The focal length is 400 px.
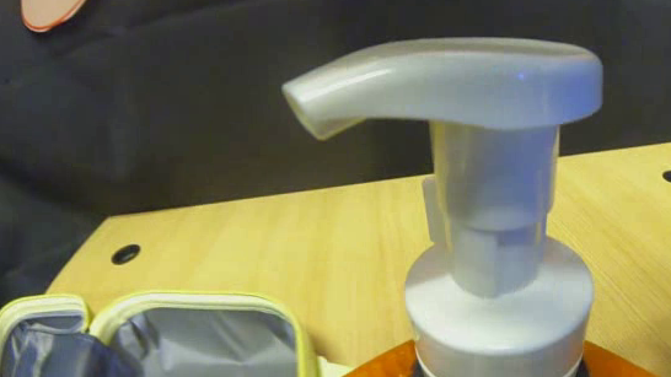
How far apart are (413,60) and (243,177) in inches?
22.20

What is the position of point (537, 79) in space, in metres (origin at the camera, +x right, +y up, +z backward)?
(0.031, 0.021, -0.055)

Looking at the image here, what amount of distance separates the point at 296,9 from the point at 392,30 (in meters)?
0.127

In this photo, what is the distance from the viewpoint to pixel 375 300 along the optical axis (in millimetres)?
369

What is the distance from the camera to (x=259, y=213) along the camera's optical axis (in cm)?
58.7

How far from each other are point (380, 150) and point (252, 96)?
20.3cm

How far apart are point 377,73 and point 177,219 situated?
62.6 centimetres

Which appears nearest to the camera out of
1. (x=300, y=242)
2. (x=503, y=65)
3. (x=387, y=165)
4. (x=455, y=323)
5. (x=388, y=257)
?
(x=503, y=65)

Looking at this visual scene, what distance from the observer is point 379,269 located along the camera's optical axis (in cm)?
41.1

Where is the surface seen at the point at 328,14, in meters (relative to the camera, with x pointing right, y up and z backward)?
(-0.026, 0.239, -0.450)

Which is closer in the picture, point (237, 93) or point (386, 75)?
point (386, 75)

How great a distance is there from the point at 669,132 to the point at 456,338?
0.701m

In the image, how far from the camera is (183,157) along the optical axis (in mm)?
585

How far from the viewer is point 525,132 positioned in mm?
63

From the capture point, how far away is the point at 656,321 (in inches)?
9.06

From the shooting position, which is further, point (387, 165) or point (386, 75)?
point (387, 165)

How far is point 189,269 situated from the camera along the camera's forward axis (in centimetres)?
49.0

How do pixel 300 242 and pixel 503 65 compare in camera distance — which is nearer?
pixel 503 65

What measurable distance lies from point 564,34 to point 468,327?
0.518 metres

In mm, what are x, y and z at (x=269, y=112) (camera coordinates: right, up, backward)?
(-96, 114, -534)

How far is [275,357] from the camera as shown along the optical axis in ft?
0.987

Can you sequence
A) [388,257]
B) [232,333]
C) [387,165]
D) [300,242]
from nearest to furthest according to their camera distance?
[232,333] < [388,257] < [300,242] < [387,165]

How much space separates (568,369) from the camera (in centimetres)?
8.4
